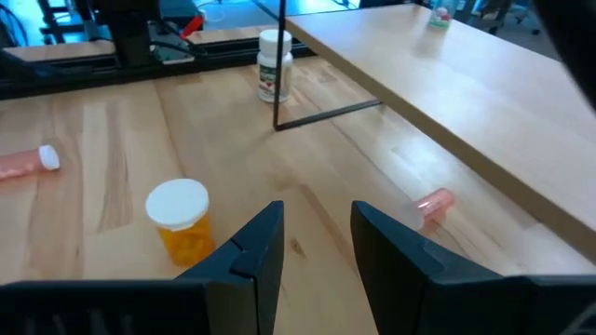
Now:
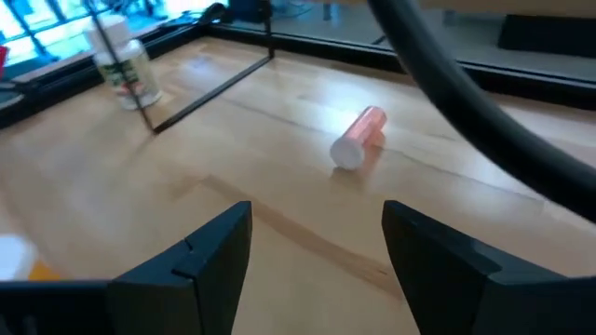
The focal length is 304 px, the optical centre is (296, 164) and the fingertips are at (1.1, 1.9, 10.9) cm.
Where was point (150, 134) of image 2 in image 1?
[273, 129]
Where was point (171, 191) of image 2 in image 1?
[276, 184]
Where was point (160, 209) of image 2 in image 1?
[266, 195]
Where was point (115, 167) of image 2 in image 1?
[242, 146]
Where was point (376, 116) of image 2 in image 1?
[446, 199]
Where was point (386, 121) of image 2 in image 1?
[452, 206]
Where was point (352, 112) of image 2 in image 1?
[429, 182]
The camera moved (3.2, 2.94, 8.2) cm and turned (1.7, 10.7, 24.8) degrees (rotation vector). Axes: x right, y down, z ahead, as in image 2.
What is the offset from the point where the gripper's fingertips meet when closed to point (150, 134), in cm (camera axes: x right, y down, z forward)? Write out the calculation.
Same point in image 1: (273, 129)
Lens distortion: small
Without the rotation = (273, 129) rotated by (-1.7, -10.7, -24.8) degrees = (205, 162)
Shift in x = 205 - 150 = 55 px
Pixels from centre = 205 - 296 = -91 px
Depth = (focal length * move right - pixels from centre * move ahead) / shift = (304 * 3.2 - (-91) * 8.2) / 55 = (972.8 - (-746.2)) / 55 = 1719 / 55 = 31.3 cm
Right of the camera = (x - centre x) * depth / focal length = (150 - 296) * 31.3 / 304 = -15.0 cm
Down from the camera = (y - centre y) * depth / focal length = (134 - 164) * 31.3 / 304 = -3.1 cm
From the fingertips = (right, down, depth) - fingertips = (-15.0, -3.1, 31.3) - (1.1, 1.9, 10.9) = (-16.1, -5.0, 20.4) cm
Between the fingers? no
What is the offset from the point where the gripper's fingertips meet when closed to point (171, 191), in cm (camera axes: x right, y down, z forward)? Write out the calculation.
Same point in image 1: (276, 184)
Lens distortion: small
Without the rotation = (276, 184) rotated by (-1.7, -10.7, -24.8) degrees = (232, 213)
Shift in x = 232 - 171 = 61 px
Pixels from centre = 232 - 296 = -64 px
Depth = (focal length * move right - pixels from centre * move ahead) / shift = (304 * 3.2 - (-64) * 8.2) / 61 = (972.8 - (-524.8)) / 61 = 1497.6 / 61 = 24.6 cm
Right of the camera = (x - centre x) * depth / focal length = (171 - 296) * 24.6 / 304 = -10.1 cm
Down from the camera = (y - centre y) * depth / focal length = (191 - 164) * 24.6 / 304 = 2.2 cm
From the fingertips = (right, down, depth) - fingertips = (-10.1, 2.2, 24.6) - (1.1, 1.9, 10.9) = (-11.2, 0.3, 13.7) cm
Between the fingers? no
